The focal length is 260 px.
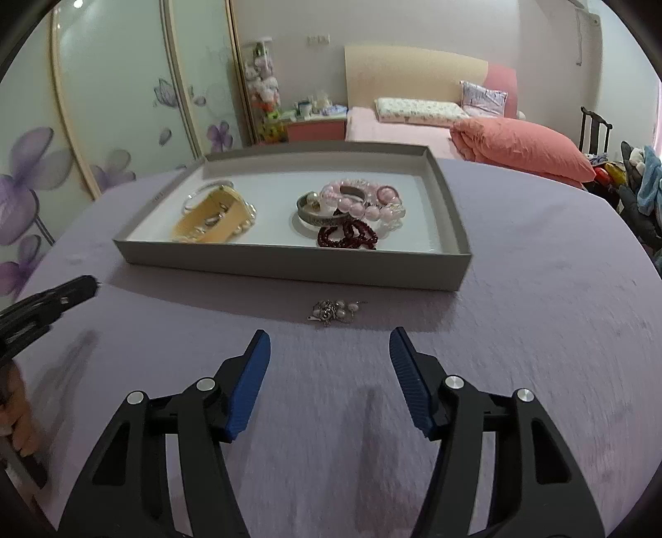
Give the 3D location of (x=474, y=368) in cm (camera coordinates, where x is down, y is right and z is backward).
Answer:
(5.8, 8.3, -12.3)

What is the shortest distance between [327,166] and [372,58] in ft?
6.08

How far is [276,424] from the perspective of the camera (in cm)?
11.3

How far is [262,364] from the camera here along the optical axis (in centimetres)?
10.3

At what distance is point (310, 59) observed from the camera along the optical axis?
150.4cm

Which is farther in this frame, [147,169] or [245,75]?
[245,75]

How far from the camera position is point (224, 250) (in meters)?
0.17

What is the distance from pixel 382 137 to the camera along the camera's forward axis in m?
1.23

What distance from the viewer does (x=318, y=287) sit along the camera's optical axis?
0.18 meters

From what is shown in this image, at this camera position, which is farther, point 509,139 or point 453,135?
point 453,135

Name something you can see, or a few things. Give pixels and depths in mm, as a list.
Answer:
- tray [290, 263]: 167 mm

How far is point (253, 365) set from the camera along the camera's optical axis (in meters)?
0.09

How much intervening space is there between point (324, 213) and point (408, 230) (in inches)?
3.03

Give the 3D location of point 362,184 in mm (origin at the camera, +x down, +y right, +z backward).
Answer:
(-86, 32, -250)

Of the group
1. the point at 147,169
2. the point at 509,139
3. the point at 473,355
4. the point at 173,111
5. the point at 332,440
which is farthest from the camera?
the point at 173,111

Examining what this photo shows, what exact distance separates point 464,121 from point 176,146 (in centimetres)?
155.2

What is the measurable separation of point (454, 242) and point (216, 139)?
5.924 ft

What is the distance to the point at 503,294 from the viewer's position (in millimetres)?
156
